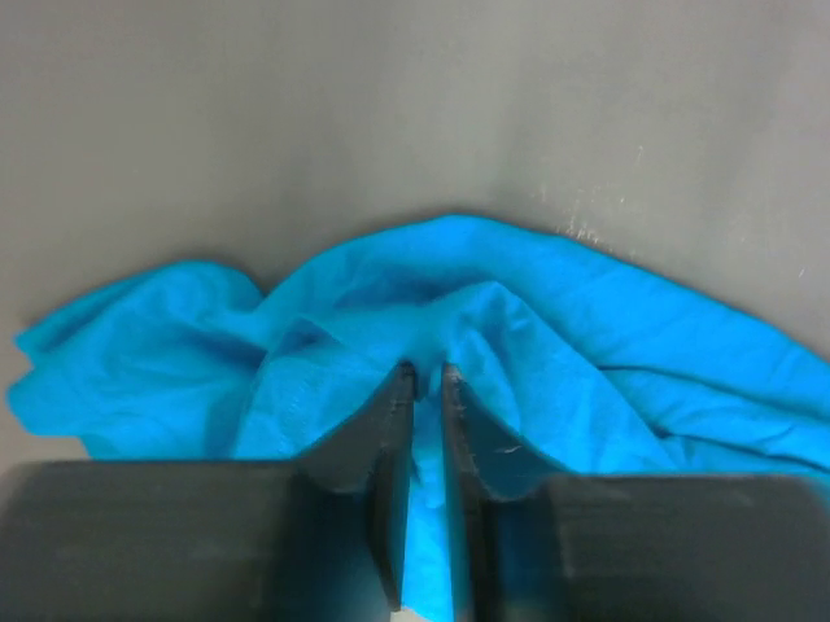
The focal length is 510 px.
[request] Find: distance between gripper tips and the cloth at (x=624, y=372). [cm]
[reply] 7.5 cm
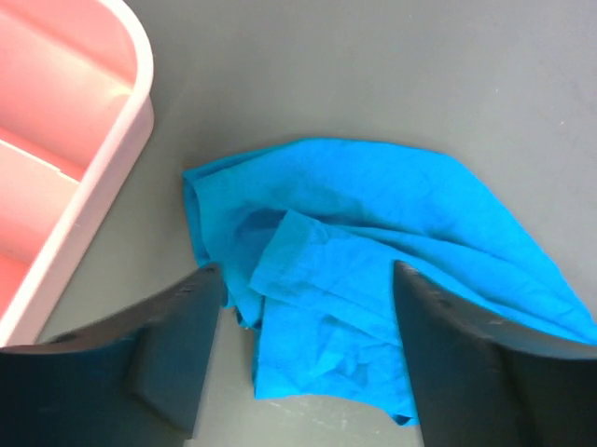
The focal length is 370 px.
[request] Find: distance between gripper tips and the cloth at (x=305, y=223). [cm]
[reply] 5.7 cm
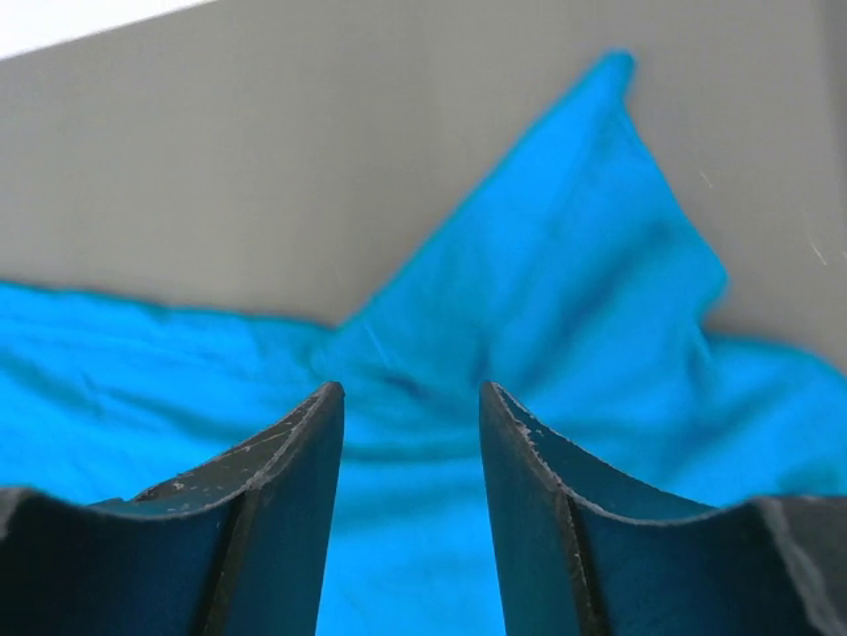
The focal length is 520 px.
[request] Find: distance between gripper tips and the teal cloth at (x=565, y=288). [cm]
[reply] 11.4 cm
